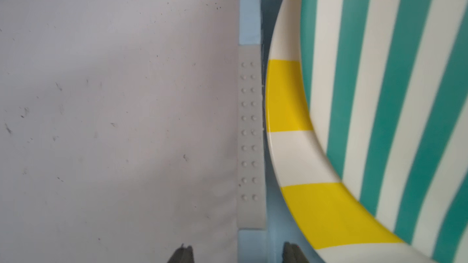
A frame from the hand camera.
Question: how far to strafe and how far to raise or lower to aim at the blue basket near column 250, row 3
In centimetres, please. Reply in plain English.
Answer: In the plane at right angles to the fingers, the tool must move to align with the blue basket near column 250, row 3 by 2.3 cm right and 8.9 cm up.

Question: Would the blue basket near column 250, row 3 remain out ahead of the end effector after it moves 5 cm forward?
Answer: yes

